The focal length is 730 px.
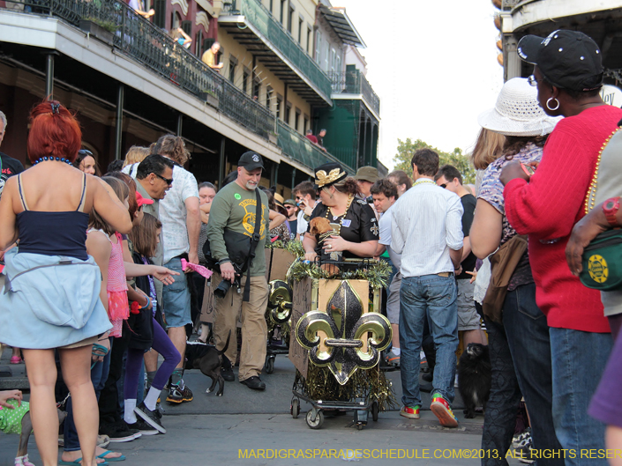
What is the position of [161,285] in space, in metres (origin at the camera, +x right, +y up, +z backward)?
(-1.40, -0.50, -6.87)

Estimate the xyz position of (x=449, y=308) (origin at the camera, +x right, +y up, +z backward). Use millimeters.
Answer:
(1171, -642, -6209)

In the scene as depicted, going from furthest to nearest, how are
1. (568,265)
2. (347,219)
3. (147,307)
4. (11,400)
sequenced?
(347,219)
(147,307)
(11,400)
(568,265)

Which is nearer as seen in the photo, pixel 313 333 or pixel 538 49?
pixel 538 49

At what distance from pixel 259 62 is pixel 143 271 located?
26794 mm

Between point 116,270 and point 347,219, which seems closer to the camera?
point 116,270

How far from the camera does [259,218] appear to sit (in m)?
7.48

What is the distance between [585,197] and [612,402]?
1669mm

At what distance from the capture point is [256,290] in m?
7.49

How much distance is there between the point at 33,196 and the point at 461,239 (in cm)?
364

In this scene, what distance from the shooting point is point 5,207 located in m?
3.94

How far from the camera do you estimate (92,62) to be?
42.7 feet

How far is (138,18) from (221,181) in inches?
225

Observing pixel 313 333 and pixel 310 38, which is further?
pixel 310 38

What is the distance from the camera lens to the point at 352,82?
42093 mm

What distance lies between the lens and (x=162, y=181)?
640 cm

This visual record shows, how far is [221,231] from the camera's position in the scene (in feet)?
23.9

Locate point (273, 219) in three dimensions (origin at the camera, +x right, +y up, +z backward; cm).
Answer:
(-47, 17, -935)

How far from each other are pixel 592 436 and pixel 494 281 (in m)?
1.10

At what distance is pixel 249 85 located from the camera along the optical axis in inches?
1170

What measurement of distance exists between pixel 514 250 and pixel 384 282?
8.79 feet

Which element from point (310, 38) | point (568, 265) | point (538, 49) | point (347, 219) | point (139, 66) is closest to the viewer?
point (568, 265)

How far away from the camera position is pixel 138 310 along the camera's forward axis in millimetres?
5271
